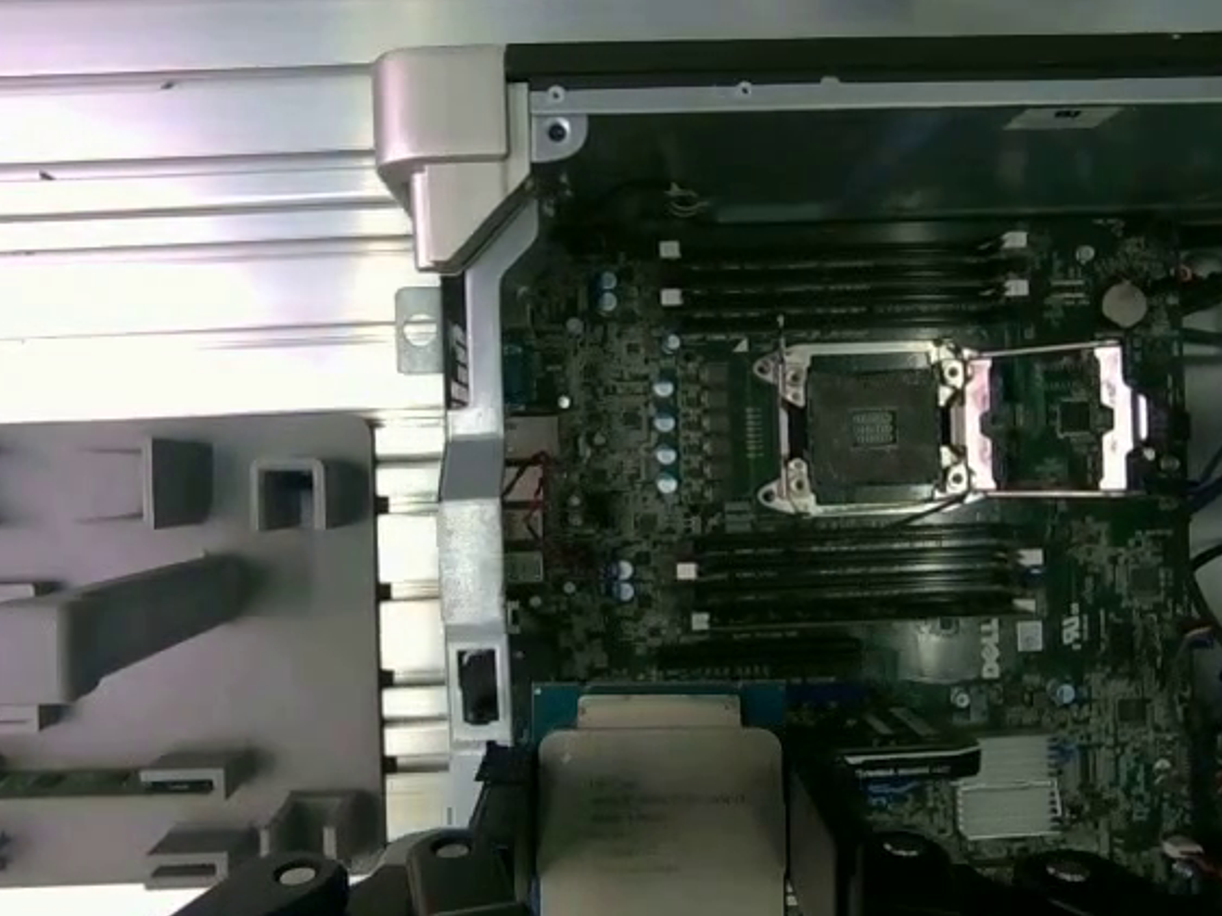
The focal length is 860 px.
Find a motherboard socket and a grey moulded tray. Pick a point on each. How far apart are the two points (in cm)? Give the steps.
Motherboard socket: pixel (871, 422), depth ≈ 37.6 cm
Grey moulded tray: pixel (137, 641), depth ≈ 29.5 cm
Gap across the image ≈ 28.9 cm
Depth gap = 37.6 - 29.5 = 8.1 cm
Straight-line distance = √(gap across the image² + depth gap²) = √(28.9² + 8.1²) = 30.0 cm
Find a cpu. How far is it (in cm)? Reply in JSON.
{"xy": [656, 830], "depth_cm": 14.4}
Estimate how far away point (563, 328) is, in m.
0.38
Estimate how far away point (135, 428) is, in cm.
38.4
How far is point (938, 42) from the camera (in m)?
0.23
